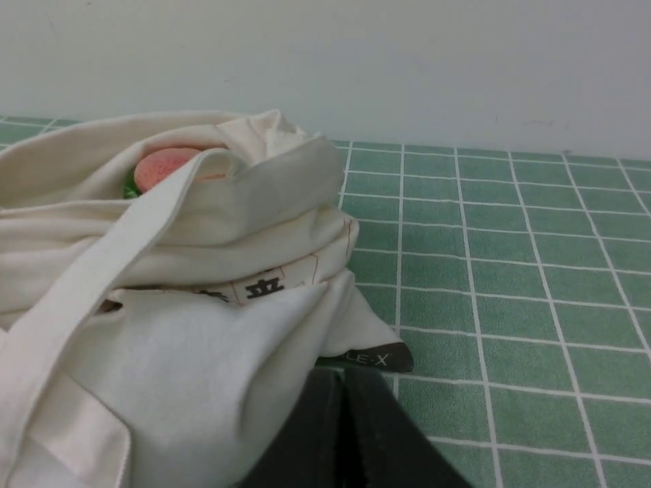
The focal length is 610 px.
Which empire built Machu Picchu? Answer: The Inca Empire built Machu Picchu.
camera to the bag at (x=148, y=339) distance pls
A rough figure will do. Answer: roughly 218mm
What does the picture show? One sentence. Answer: A cream cloth bag with a reddish-pink, rounded object inside lies on a green surface marked with a white grid, with a plain pale wall behind.
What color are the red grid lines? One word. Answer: White
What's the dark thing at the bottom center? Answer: The gripper
